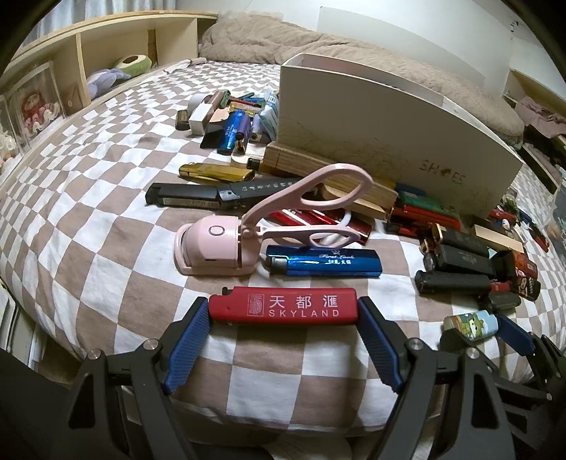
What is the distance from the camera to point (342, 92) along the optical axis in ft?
0.487

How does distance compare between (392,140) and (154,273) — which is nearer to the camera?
(154,273)

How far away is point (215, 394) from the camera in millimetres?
89

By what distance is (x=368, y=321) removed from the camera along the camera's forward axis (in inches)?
3.35

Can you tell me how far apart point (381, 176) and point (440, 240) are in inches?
3.52

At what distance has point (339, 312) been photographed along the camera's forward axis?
9.8 centimetres

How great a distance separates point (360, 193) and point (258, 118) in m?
0.206

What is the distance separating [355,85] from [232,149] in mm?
147

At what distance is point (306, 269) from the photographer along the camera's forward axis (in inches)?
5.31

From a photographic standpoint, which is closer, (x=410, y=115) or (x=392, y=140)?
(x=410, y=115)

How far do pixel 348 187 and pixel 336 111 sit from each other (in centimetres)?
6.7

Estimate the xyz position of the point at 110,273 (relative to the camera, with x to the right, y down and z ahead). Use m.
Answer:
(-0.118, 0.027, 0.112)

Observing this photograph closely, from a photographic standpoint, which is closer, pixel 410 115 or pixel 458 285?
pixel 458 285

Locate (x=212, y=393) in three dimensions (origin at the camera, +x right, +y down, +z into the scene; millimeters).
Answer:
(-38, 88, 89)

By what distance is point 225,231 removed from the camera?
0.128 metres

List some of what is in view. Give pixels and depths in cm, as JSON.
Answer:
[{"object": "red lighter", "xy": [283, 306], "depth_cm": 10.3}]

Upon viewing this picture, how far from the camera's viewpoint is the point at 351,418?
0.086m

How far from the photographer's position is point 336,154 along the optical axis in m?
0.196
